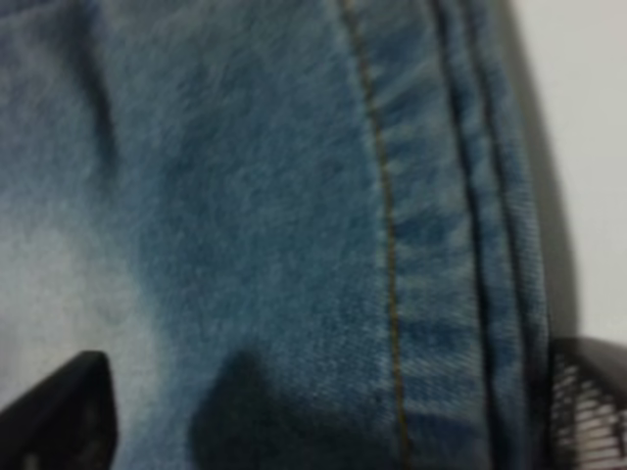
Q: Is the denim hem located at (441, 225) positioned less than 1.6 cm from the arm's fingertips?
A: No.
